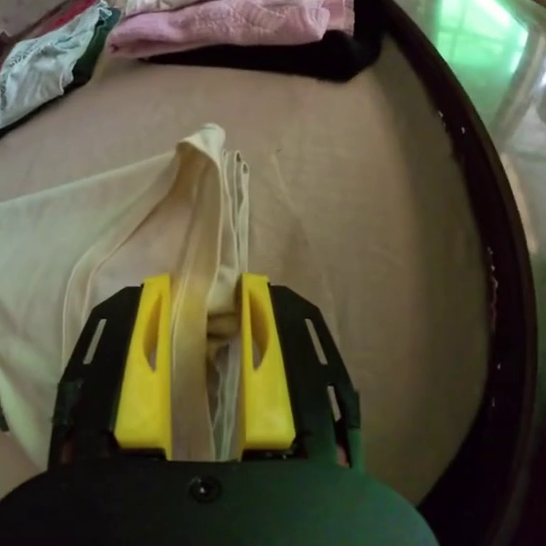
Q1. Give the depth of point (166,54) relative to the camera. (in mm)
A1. 245 mm.

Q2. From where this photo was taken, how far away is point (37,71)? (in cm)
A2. 24.4 cm.

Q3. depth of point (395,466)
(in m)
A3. 0.132 m.

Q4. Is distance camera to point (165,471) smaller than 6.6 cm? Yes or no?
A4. Yes.

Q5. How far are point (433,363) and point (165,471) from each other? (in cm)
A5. 15.6 cm.

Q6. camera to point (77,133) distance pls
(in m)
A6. 0.246 m.

